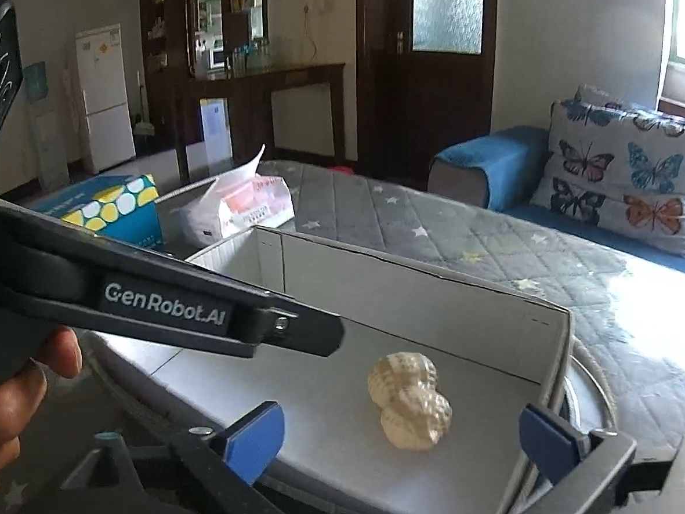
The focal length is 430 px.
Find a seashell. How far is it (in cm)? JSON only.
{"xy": [410, 401], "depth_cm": 24.8}
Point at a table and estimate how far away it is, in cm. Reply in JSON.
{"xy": [662, 366], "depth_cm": 32.3}
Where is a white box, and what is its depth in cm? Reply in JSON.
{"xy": [401, 274], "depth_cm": 32.8}
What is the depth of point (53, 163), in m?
3.018
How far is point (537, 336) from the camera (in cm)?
29.6
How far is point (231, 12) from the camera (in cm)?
266.8
